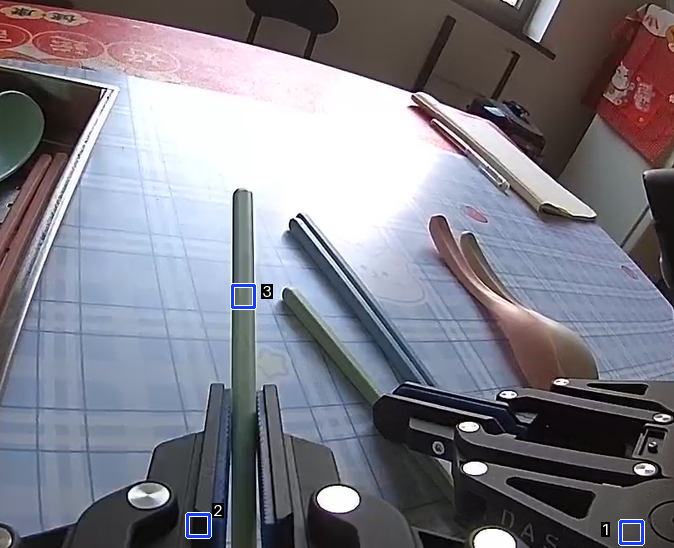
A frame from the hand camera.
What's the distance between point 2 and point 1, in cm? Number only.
9.4
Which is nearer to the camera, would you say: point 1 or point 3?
point 1
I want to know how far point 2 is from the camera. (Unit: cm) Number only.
7.3
